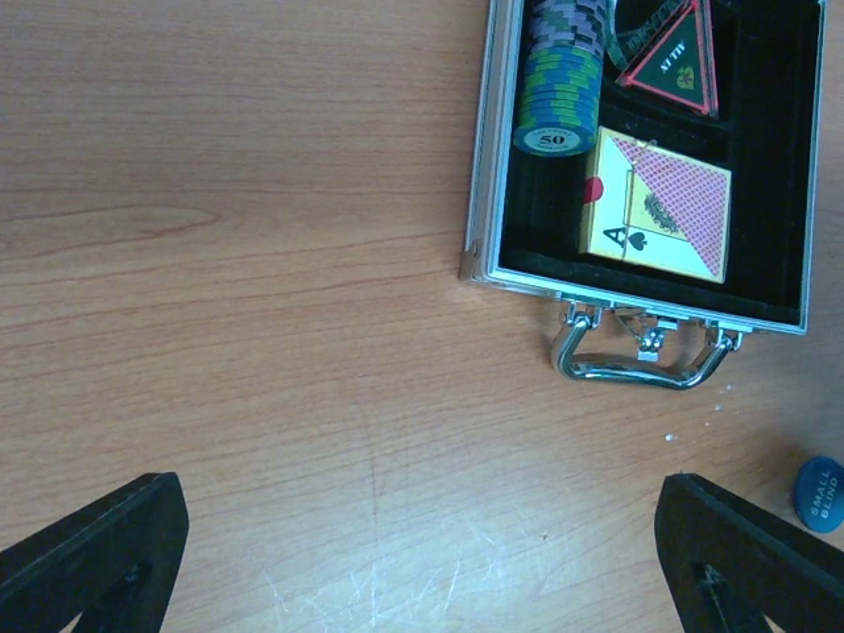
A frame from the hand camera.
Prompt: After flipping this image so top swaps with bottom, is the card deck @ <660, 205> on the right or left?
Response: right

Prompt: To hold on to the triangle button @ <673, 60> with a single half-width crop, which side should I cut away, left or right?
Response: left

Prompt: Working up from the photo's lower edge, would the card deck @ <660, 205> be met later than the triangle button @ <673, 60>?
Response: no

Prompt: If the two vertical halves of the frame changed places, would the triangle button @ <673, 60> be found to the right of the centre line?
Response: no

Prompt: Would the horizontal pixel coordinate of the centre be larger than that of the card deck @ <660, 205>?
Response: no

